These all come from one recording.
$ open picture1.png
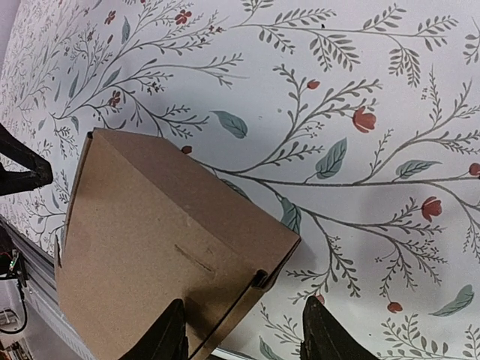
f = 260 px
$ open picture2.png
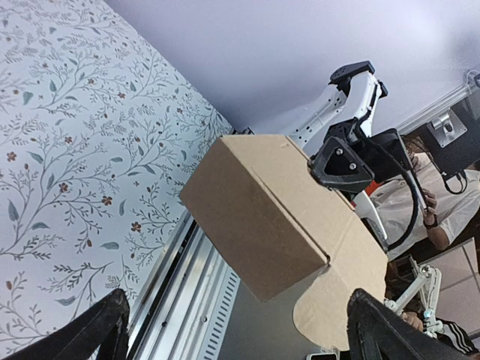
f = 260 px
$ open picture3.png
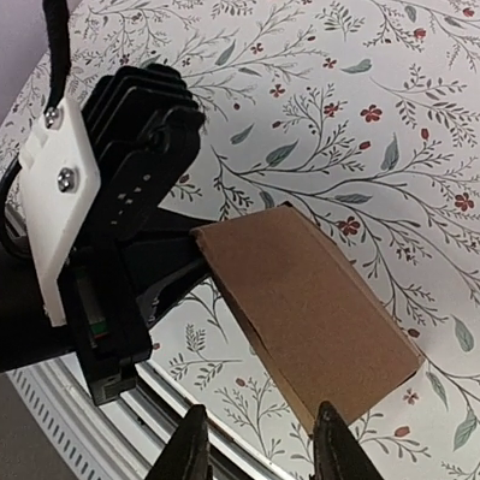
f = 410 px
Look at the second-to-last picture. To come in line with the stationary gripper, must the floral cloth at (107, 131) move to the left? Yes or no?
No.
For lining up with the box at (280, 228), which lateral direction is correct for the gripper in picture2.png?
Right.
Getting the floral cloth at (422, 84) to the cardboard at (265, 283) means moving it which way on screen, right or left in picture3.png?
Left.
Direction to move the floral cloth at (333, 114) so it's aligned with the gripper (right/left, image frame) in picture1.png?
Left.
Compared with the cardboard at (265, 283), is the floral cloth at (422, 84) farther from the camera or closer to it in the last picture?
Farther.
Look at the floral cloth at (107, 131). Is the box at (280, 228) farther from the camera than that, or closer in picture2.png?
Closer.
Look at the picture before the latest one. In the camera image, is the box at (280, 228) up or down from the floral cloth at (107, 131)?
Down.
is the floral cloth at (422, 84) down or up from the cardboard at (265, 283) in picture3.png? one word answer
Up.
